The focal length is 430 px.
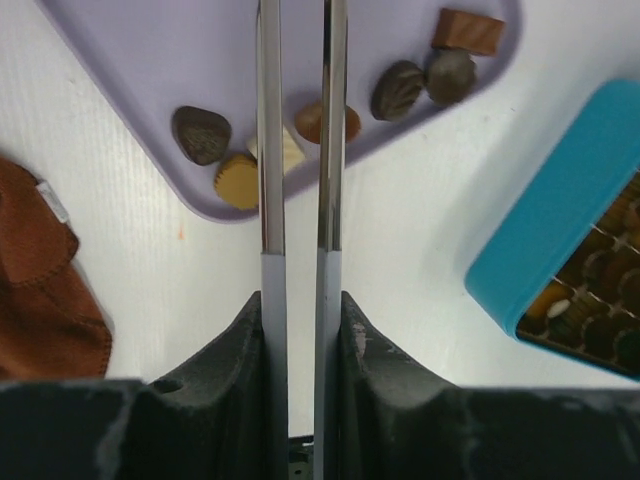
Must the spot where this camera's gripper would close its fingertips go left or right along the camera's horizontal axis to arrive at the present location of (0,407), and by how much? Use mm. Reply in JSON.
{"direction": "left", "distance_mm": 19}

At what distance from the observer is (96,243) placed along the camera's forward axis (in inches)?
10.22

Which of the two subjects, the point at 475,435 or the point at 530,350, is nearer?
the point at 475,435

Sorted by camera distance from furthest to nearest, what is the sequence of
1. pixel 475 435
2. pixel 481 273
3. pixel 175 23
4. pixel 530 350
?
pixel 530 350 → pixel 481 273 → pixel 175 23 → pixel 475 435

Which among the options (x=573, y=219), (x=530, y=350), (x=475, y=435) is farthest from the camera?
(x=530, y=350)

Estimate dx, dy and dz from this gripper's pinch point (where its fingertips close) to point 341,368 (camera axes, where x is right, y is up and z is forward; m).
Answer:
(0.010, -0.005, -0.068)

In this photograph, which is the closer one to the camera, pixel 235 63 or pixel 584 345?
pixel 235 63

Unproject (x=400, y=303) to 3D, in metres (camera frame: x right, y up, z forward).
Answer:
(0.062, -0.049, 0.337)

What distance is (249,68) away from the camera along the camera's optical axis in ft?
0.762

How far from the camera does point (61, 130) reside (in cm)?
22.6

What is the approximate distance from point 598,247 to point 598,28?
14.2 cm

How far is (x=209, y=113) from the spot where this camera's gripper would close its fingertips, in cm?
13.5

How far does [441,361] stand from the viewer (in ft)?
1.247

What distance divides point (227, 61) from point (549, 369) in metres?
0.400

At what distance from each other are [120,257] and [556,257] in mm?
279

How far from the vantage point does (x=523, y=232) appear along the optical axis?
0.309 meters

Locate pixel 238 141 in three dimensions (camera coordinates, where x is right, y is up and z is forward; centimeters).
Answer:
(-4.7, 5.7, 24.8)

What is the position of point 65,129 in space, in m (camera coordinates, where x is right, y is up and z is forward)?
(-0.136, 0.059, 0.227)

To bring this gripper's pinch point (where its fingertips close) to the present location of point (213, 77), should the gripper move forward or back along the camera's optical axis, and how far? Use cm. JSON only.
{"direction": "forward", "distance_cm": 8.1}

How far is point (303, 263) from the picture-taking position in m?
0.301

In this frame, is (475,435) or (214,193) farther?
(214,193)

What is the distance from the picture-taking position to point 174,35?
21.7 centimetres

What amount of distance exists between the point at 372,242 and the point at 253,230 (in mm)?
84

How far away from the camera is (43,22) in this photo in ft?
0.666

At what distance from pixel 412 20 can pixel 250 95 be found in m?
0.099

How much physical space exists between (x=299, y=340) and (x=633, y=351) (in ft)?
1.220

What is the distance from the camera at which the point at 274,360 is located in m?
0.085
